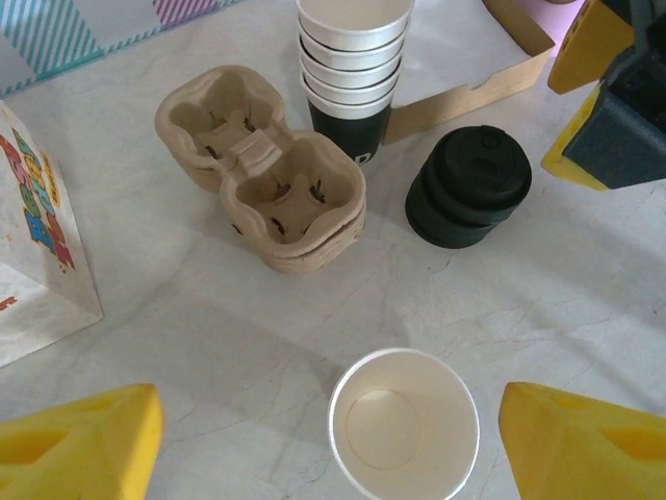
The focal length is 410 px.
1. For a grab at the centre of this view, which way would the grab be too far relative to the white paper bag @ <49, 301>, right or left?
right
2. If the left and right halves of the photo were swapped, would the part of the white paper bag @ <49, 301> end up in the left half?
no
